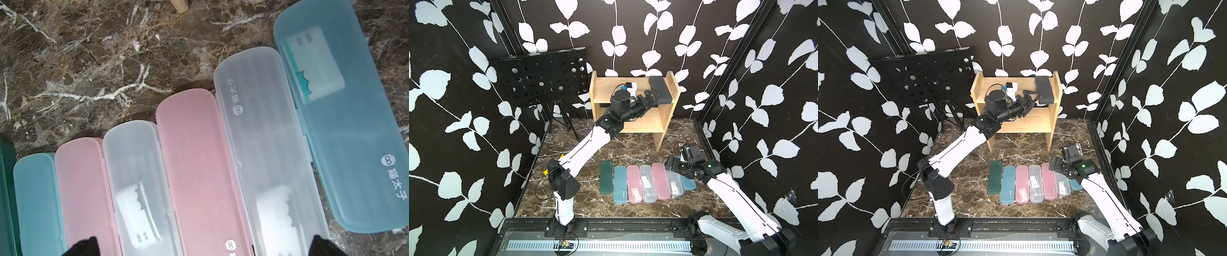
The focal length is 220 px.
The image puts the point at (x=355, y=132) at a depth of twenty-one centimetres.
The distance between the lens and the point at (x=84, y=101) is thirty-one centimetres.
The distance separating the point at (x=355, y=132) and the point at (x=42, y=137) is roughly forty centimetres.
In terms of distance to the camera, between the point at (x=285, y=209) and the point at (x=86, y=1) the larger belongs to the point at (x=86, y=1).
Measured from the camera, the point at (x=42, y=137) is thirty-two centimetres away.
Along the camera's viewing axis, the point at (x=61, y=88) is thirty-one centimetres out.
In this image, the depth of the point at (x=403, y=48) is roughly twenty-two centimetres.
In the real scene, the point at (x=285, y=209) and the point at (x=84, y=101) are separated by twenty-nine centimetres, point to point.
